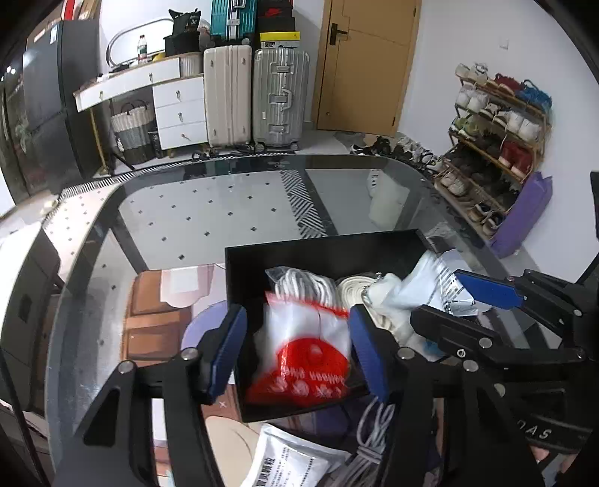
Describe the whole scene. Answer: Black gripper fingers with blue pads reach over an open black box on a glass table. The box holds bundled cables and a red and white plastic packet. Behind the table are suitcases, white drawers, a closed door and a rack full of shoes.
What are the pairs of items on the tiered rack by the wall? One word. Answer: Shoes
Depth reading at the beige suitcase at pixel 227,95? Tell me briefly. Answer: I'd say 112.6 cm.
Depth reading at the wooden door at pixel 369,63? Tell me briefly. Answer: It's roughly 145.9 cm from the lens.
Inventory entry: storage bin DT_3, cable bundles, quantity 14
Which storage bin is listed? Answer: The storage bin listed is DT_3.
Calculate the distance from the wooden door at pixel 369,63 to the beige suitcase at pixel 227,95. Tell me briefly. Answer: Close to 130.9 cm.
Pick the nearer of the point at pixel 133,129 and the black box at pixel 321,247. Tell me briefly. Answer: The black box is nearer the lens.
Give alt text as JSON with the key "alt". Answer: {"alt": "Robot gripper above an open black box of cables and packets on a glass table, with suitcases and a shoe rack behind"}
